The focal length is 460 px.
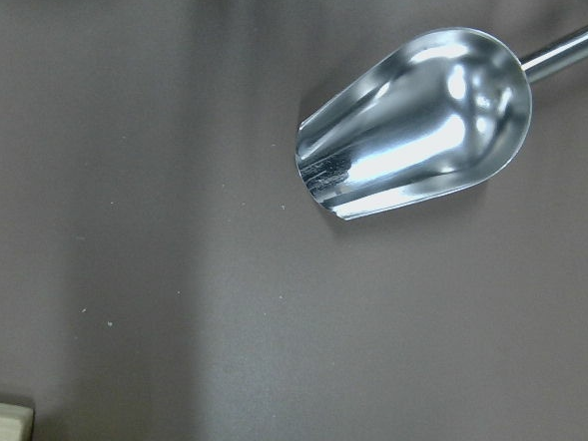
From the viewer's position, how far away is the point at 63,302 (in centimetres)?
31.8

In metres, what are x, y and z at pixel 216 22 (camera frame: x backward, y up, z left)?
(-0.305, 0.131, 0.051)

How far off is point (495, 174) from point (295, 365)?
196mm

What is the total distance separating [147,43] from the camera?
30.5cm

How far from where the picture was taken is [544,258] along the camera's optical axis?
33.1 cm

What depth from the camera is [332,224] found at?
32.1 centimetres

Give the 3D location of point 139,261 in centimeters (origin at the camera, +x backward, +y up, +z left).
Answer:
(-31.8, -2.8, 10.5)

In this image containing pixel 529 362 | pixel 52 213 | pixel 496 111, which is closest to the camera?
pixel 496 111

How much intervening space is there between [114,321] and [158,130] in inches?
5.30

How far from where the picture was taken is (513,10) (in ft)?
1.029

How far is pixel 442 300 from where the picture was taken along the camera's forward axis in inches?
12.98

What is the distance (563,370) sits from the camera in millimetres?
339

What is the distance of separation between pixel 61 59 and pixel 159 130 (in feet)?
0.252

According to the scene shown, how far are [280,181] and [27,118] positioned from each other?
0.170m

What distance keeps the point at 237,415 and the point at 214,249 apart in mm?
120

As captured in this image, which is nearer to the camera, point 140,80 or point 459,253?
point 140,80

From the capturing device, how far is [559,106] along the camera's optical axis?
1.053 feet

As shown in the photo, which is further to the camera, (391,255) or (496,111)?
(391,255)

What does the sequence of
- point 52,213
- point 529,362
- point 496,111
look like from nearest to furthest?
point 496,111, point 52,213, point 529,362

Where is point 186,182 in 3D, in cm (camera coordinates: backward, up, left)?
(-31.4, 2.6, 7.3)

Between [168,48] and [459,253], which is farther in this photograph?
[459,253]

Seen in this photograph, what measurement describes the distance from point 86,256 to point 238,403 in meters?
0.146

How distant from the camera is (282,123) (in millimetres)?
313
